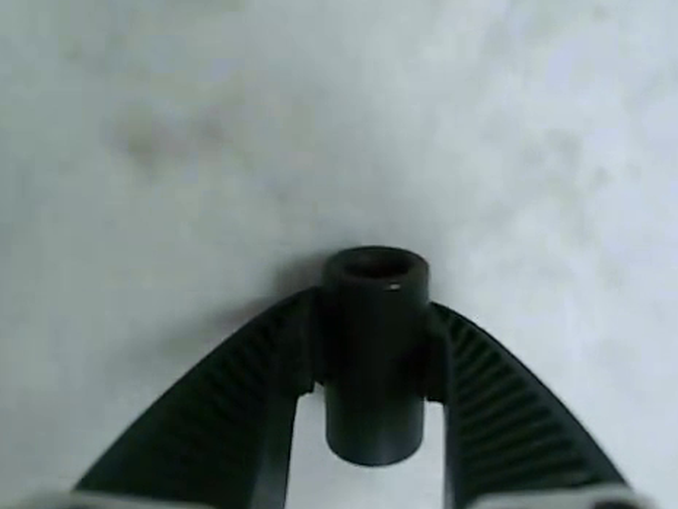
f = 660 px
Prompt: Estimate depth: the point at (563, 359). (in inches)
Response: 5.4 inches.

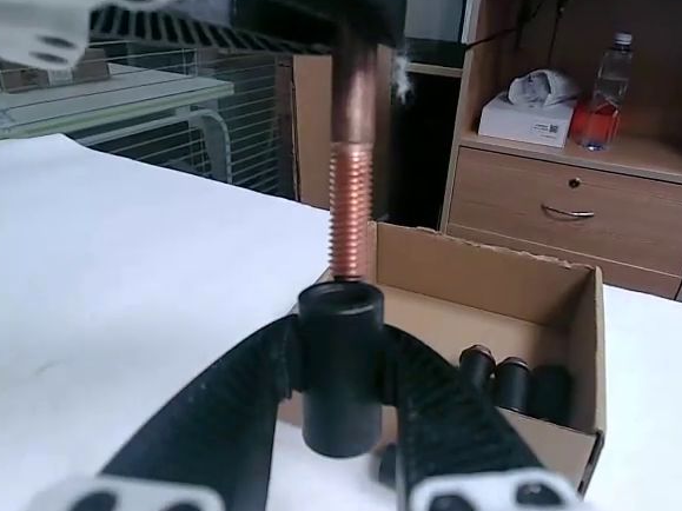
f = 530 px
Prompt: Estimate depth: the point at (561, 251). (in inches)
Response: 43.3 inches.

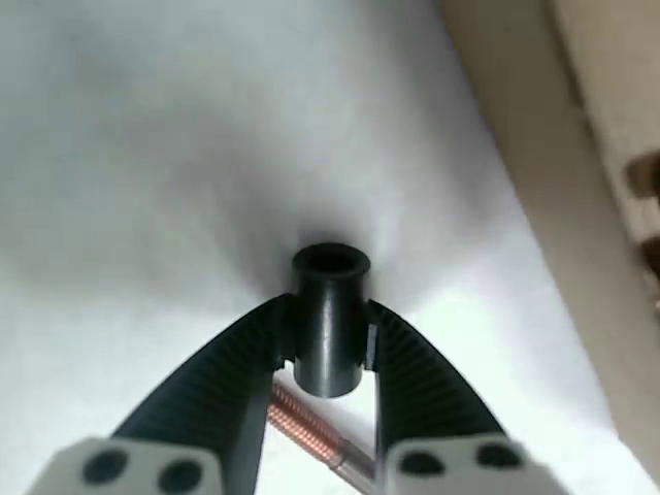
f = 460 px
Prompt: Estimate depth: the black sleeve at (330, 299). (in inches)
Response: 3.9 inches.

